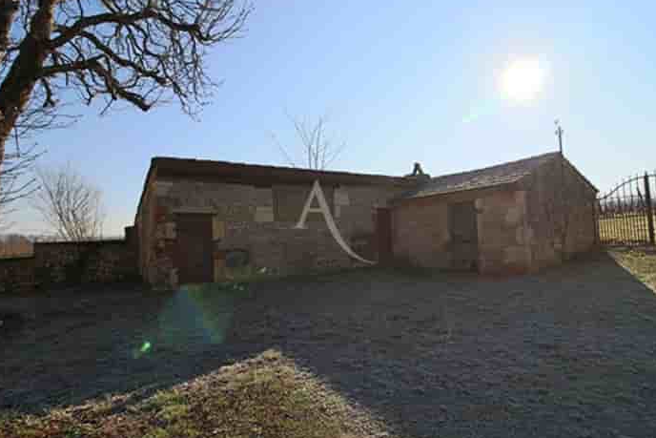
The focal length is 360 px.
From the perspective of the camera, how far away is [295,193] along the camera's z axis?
971cm

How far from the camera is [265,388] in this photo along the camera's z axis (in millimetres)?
3281

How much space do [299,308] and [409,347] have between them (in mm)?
2673

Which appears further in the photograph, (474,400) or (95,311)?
(95,311)

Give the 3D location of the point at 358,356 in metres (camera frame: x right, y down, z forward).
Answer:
(0.35, 1.57, 4.05)

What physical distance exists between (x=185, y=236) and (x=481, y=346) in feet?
21.6

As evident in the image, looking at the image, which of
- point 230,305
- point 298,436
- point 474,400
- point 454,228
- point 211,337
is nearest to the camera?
point 298,436

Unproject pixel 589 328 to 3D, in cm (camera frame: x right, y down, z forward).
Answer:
(340, 143, 458)

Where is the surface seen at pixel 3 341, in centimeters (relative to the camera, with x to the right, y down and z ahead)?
(-466, 175, 517)

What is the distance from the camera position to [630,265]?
8.02m

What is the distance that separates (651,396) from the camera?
9.33 feet

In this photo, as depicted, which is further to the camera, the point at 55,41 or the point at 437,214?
the point at 437,214

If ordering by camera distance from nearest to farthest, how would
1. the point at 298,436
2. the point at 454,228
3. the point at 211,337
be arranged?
the point at 298,436, the point at 211,337, the point at 454,228

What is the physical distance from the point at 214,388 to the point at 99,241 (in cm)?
927

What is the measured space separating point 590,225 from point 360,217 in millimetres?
6647

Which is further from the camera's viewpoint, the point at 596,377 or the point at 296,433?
the point at 596,377

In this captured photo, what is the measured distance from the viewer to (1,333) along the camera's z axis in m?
5.53

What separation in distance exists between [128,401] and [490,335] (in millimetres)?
4138

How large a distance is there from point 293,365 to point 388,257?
25.9ft

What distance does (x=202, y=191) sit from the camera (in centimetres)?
843

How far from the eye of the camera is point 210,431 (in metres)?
2.58

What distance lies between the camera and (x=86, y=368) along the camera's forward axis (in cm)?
402

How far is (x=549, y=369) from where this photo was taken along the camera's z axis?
3.44 m
